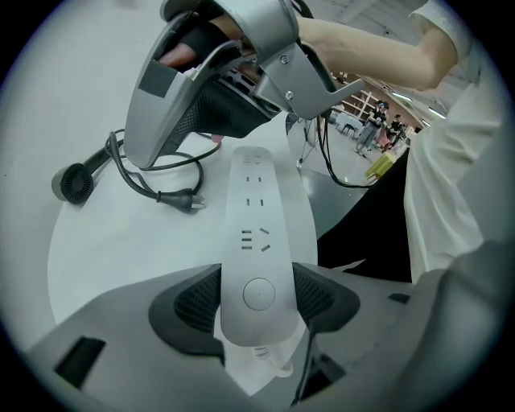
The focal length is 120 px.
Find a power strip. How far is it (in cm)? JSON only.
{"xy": [258, 306], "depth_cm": 7.2}
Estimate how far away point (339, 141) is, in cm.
239.3
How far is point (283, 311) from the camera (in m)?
0.071
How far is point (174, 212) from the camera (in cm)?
13.7
